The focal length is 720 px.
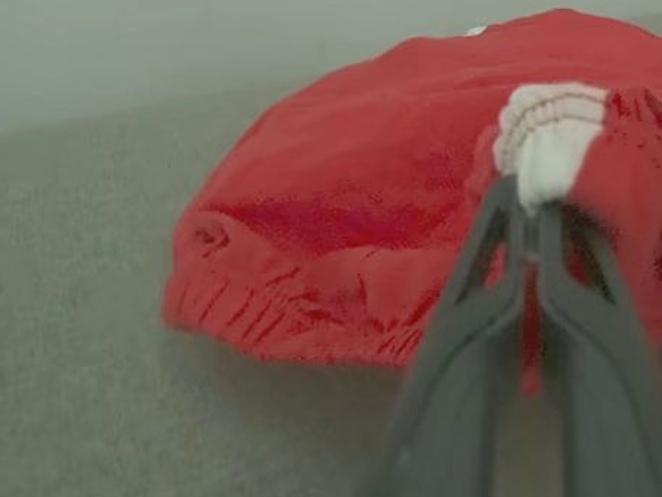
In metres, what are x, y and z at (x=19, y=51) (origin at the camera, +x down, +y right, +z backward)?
(-0.086, -0.132, -0.336)

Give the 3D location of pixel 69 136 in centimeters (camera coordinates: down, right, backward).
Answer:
(-4.0, -8.9, -27.2)

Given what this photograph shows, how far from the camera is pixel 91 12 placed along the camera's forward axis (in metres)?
0.339

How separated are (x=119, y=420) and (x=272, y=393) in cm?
3.4

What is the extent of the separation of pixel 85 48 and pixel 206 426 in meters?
0.217

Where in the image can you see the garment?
(348, 203)

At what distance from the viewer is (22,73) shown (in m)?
0.338

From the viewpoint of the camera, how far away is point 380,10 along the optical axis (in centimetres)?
35.8

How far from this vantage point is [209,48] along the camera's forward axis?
1.156 feet

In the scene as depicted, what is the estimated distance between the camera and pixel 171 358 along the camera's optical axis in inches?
7.82

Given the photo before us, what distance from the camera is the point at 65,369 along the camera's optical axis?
0.658 ft

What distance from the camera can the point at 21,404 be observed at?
0.642ft

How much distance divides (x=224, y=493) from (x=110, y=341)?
0.175ft

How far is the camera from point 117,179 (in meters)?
0.250

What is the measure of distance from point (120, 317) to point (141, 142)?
77 millimetres
